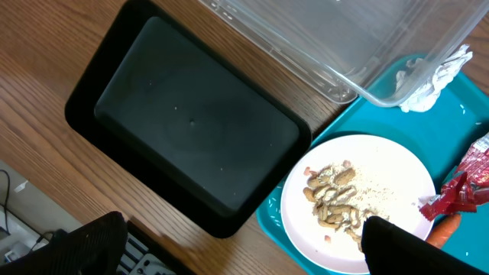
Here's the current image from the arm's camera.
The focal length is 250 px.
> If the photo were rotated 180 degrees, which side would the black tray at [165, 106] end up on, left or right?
right
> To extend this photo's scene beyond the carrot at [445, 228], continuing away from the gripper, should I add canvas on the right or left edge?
right
